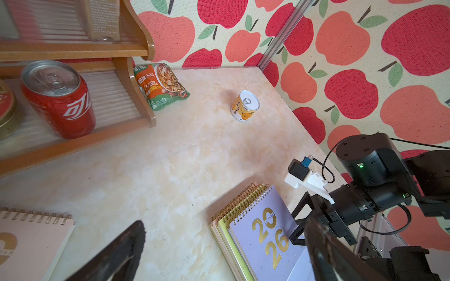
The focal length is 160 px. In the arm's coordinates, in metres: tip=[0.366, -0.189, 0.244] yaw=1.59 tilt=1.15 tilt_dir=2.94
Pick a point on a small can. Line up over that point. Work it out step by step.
Small can: pixel (55, 91)
Spot straight below the gripper: (162, 248)
Offset right in the image ≈ -0.179 m
Offset up in the image ≈ 0.146 m
Image right, in the arm's axes = (cos(yaw), sin(yaw)) = (cos(1.59), sin(1.59)) = (-0.019, 1.000)
Image up, in the arm's axes = (-sin(yaw), cos(yaw)) = (-1.000, -0.019)
Move = offset right * image right + offset up * image up = -0.179 * (-0.019, 1.000) + 0.146 * (-1.000, -0.019) = (-0.143, -0.182) m
New position = tip + move = (0.366, -0.189) + (-0.143, -0.182) = (0.223, -0.371) m
Length of the move = sqrt((-0.143)^2 + (-0.182)^2) = 0.231 m
Lined up before the move (within 0.02 m)? 0.231 >= 0.02, so no
